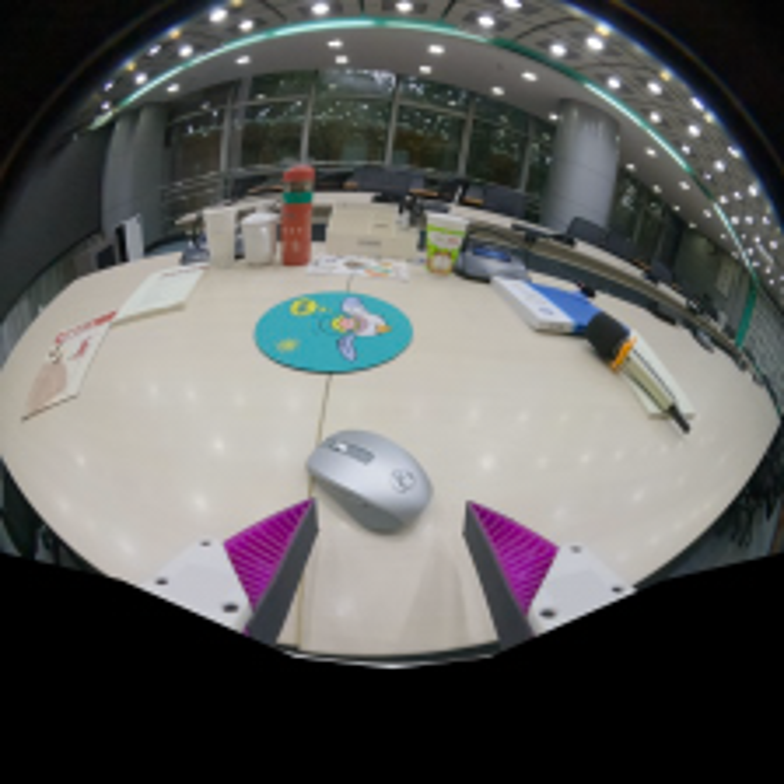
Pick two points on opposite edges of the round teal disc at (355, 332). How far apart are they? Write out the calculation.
Actual size ≈ 21.3 cm
Endpoints: (257, 332), (411, 332)
Size in the image = 411 − 257 = 154 px
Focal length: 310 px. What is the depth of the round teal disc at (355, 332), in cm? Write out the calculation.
Distance from the camera = focal length × actual size ÷ size in the image = 310 × 21.3 ÷ 154 = 42.9 cm
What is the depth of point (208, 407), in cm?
27.5
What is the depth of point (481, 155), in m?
4.011
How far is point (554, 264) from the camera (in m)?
3.107
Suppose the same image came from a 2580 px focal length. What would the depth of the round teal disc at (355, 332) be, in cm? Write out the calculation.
Distance from the camera = focal length × actual size ÷ size in the image = 2580 × 21.3 ÷ 154 = 356.8 cm
